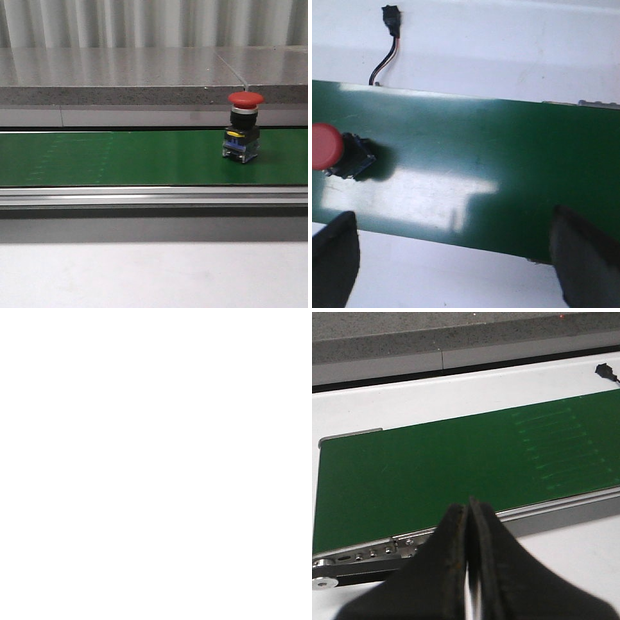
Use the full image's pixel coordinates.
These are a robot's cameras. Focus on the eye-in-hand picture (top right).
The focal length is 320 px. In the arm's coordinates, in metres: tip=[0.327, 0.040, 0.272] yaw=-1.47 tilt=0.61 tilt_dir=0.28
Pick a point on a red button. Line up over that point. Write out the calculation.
Red button: at (320, 147)
Where the gripper would land: (484, 226)
Error right in the picture ≈ -0.114 m
Error up in the picture ≈ 0.061 m
Picture right, in the arm's axes = (cos(yaw), sin(yaw)) = (cos(-1.47), sin(-1.47)) = (0.101, -0.995)
Picture up, in the arm's axes = (-sin(yaw), cos(yaw)) = (0.995, 0.101)
Move = error right × picture right + error up × picture up = -0.114 × (0.101, -0.995) + 0.061 × (0.995, 0.101) = (0.049, 0.120) m
Goal = tip + move = (0.327, 0.040) + (0.049, 0.120) = (0.376, 0.160) m
Length of the move = √(0.049² + 0.120²) = 0.130 m
Lined up before moving (within 0.02 m)? 0.130 ≥ 0.02, so no
